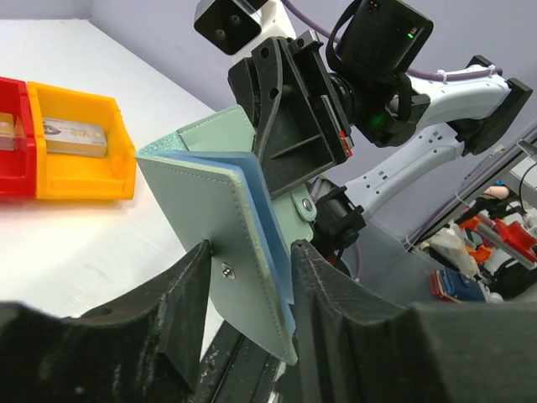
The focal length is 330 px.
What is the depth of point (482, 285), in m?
0.82
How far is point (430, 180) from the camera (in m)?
0.79
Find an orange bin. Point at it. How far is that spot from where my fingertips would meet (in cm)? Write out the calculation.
Where the fingertips would meet: pixel (256, 247), depth ≈ 14.9 cm
Orange bin: pixel (109, 180), depth ≈ 45.8 cm
Forward = object depth - fingertip depth = 45.8 - 14.9 = 30.9 cm
Right of the fingertips ≈ -22.0 cm
Down from the fingertips ≈ -5.3 cm
Distance = √(forward² + right² + down²) = √(30.9² + (-22.0)² + (-5.3)²) = 38.3 cm
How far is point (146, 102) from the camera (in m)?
0.73
